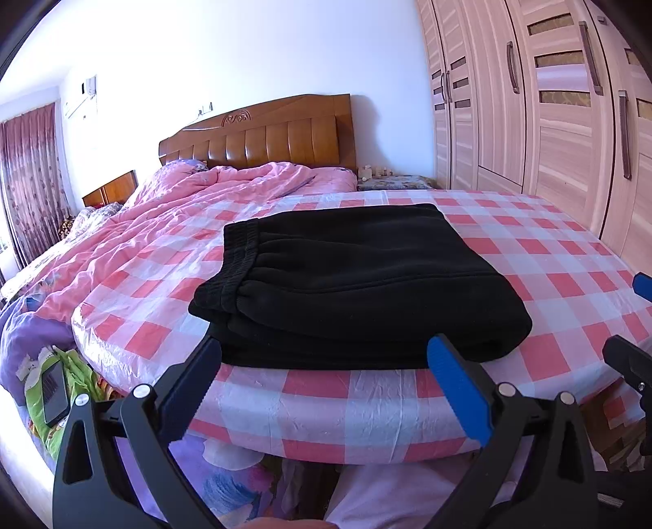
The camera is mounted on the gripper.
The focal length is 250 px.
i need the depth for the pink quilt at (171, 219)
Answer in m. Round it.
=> 0.7
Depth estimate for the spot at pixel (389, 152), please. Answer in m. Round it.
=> 1.8
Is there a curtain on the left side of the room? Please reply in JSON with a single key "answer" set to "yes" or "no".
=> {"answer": "yes"}
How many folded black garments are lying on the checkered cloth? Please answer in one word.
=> One
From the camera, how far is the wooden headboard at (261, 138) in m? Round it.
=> 1.7
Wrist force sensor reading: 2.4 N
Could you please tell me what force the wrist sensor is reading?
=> The wrist force sensor reads 2.4 N.
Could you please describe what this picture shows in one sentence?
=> A folded black garment lies on a pink and white checkered cloth in a bedroom, with a bed, a curtain and tall wardrobes behind it and black gripper jaws in the foreground.
